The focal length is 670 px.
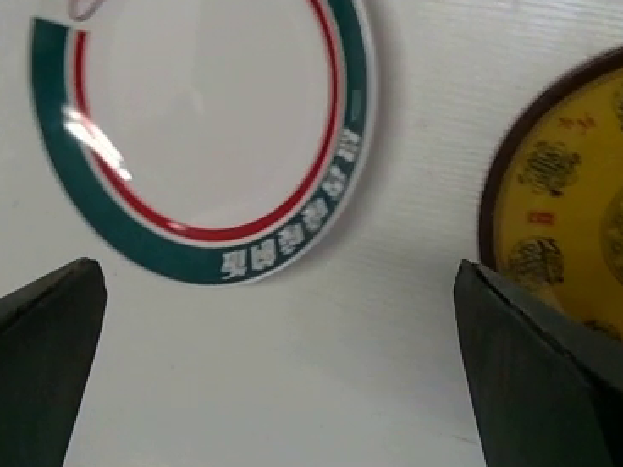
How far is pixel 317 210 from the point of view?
11.86 inches

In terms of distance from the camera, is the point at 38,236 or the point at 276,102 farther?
the point at 38,236

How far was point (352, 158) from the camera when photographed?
0.28 meters

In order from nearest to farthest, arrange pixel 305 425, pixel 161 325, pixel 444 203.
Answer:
pixel 444 203
pixel 305 425
pixel 161 325

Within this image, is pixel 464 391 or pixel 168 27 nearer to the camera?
pixel 464 391

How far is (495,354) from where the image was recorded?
0.12 meters

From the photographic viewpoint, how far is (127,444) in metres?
0.42

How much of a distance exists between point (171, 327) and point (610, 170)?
0.24 metres

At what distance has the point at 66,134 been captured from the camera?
36.1cm

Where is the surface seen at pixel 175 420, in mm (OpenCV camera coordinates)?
(-80, 110, 396)

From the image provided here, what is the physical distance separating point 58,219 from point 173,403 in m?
0.13

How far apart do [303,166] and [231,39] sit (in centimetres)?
7.2

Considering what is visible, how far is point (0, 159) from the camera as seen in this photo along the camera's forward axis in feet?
1.34

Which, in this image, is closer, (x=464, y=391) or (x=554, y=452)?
(x=554, y=452)

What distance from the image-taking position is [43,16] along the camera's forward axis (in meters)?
0.34

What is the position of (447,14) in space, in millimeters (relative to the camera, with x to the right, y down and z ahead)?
(57, -92, 273)

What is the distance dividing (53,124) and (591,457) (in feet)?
1.12

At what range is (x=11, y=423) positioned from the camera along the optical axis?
0.10 m

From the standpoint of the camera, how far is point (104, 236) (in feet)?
1.18

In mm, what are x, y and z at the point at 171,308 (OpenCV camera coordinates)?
(-79, 42, 376)

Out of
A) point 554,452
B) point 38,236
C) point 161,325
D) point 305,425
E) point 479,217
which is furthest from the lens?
point 38,236

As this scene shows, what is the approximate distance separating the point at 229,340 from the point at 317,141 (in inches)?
4.93

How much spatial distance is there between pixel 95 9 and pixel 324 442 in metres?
0.26
